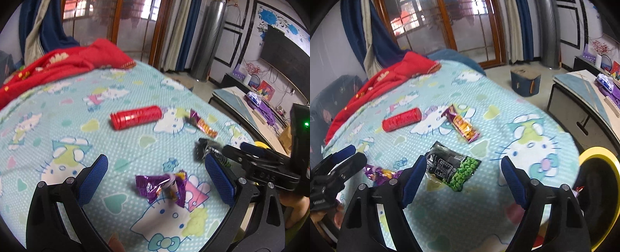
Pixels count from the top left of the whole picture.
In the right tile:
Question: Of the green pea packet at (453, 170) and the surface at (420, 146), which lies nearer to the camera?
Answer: The green pea packet at (453, 170) is the nearer one.

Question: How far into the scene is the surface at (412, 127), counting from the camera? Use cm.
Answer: Approximately 23.8 cm.

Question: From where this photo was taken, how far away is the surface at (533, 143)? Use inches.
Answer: Somewhere near 5.8 in.

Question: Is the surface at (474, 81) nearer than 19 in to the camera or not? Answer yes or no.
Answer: Yes

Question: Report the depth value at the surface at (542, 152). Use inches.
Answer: Depth: 5.2 in.

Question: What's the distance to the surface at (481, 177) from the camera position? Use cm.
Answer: The camera is 13.8 cm from the surface at (481, 177).

